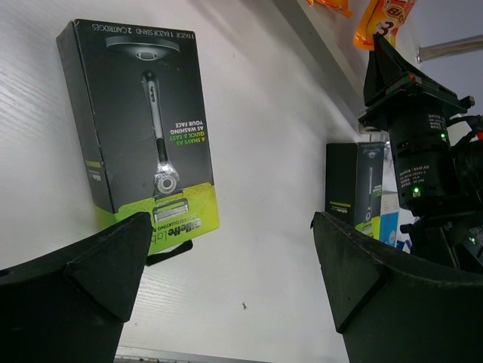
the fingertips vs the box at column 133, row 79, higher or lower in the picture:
Lower.
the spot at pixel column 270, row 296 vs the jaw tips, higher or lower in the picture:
Lower.
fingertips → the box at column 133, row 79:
14.1 centimetres.
